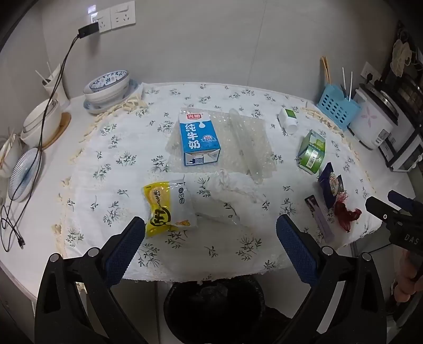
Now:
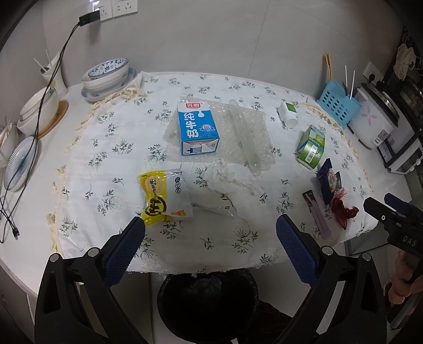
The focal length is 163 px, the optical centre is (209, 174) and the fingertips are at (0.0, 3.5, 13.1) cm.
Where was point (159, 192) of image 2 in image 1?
[163, 202]
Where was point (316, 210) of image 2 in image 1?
[318, 215]
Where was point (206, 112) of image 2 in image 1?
[207, 122]
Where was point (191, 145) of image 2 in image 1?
[193, 155]
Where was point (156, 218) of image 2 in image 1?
[161, 229]
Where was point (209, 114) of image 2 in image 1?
[210, 125]
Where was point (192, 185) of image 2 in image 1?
[195, 195]
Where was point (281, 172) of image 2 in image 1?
[282, 179]
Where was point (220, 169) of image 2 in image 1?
[222, 178]
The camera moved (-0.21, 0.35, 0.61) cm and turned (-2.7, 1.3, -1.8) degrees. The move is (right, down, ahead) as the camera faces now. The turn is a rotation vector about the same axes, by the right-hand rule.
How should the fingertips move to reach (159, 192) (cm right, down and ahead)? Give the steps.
In image 1: (163, 202)
Lens distortion: small
Corrected for the turn = (163, 202) rotated by (2.7, -1.3, 1.8) degrees = (159, 193)
Shift in y = 193 - 192 = 1 px, too small to triangulate
Depth by eye: about 25.8 cm
Right of the camera: about -8.2 cm
Down from the camera: about 2.9 cm
From the fingertips = (right, down, depth) - fingertips = (-8.2, 2.9, 25.8) - (0.0, 3.5, 13.1) = (-8.2, -0.6, 12.7) cm
Between the fingers? no
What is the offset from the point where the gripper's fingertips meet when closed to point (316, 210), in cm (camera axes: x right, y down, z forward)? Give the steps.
In image 1: (318, 215)
Lens distortion: too large to triangulate
Depth by eye: about 27.3 cm
Right of the camera: about 21.5 cm
Down from the camera: about 7.3 cm
From the fingertips = (right, down, depth) - fingertips = (21.5, 7.3, 27.3) - (0.0, 3.5, 13.1) = (21.5, 3.8, 14.2) cm
Between the fingers? no
